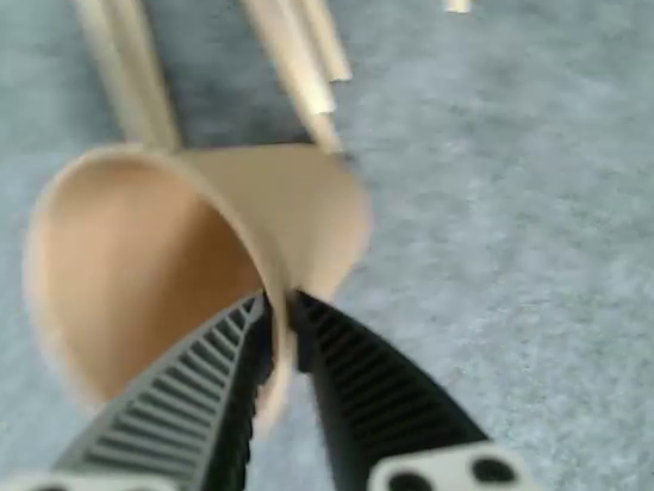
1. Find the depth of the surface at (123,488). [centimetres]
7.2 cm.
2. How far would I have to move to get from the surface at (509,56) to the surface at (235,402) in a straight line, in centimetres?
13.3 cm.
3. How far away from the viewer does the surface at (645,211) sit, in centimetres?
18.1 cm.
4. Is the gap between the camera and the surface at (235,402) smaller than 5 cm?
Nope.
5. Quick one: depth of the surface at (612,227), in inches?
7.3 in.
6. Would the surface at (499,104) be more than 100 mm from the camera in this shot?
Yep.
